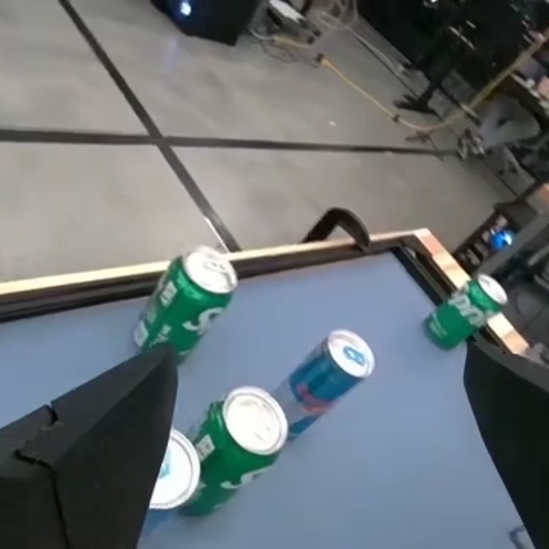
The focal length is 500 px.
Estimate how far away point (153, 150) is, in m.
2.093
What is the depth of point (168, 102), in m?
2.381
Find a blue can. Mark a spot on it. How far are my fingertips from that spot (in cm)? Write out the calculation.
Where the fingertips would meet: at (322, 364), depth ≈ 11.0 cm
Blue can: at (334, 368), depth ≈ 44.9 cm
Forward = object depth − fingertip depth = 44.9 − 11.0 = 33.9 cm
Right of the fingertips ≈ 4.3 cm
Down from the fingertips ≈ 6.3 cm
Total distance = √(forward² + right² + down²) = √(33.9² + 4.3² + 6.3²) = 34.7 cm
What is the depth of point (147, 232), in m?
1.759
